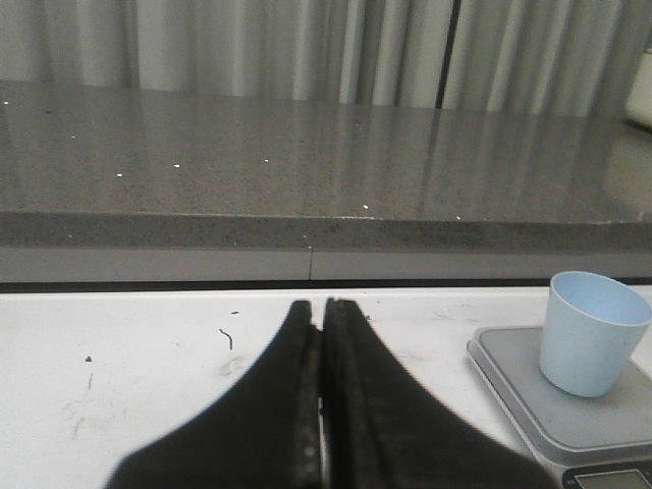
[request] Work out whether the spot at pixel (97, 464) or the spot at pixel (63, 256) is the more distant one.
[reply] The spot at pixel (63, 256) is the farther one.
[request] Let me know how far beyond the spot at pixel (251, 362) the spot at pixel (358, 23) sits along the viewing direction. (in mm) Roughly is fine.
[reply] Something like 628 millimeters.
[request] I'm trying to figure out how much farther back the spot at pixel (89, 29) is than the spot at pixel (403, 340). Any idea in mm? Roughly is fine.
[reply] By about 496 millimeters.
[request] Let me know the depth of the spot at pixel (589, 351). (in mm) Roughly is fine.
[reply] 389 millimeters from the camera.
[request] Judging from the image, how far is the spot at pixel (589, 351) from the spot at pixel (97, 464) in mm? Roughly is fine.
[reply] Best guess: 375 millimeters.
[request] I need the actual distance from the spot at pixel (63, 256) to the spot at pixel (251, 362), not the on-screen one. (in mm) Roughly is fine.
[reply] It comes to 237 millimeters.
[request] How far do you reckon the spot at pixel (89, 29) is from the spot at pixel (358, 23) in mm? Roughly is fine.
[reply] Close to 556 millimeters.
